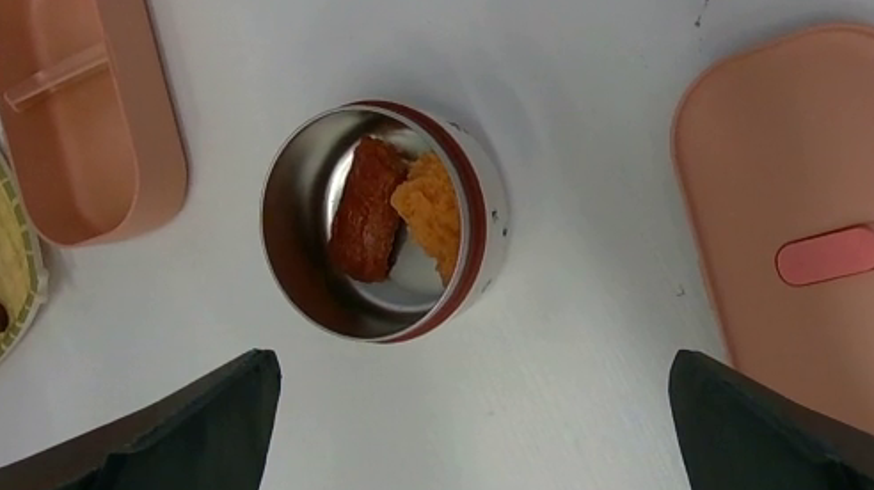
In the camera image, does the pink lid fail to be on the gripper's right?
No

To centre the pink lid by trimming the frame, which side should I trim, left or right?
Left

